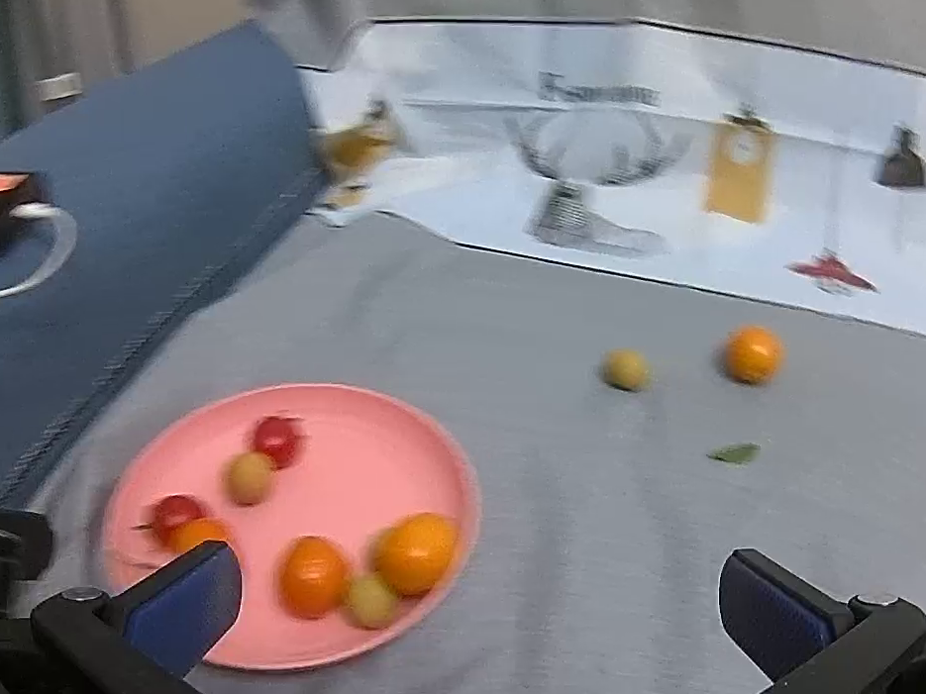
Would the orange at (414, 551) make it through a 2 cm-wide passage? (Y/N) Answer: N.
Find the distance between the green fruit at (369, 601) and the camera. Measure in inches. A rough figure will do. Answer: 13 in.
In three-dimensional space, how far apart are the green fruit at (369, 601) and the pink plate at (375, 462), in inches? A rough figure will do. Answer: 4 in.
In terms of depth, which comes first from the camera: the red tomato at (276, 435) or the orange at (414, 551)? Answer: The orange.
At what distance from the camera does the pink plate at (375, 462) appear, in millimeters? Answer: 426 mm.
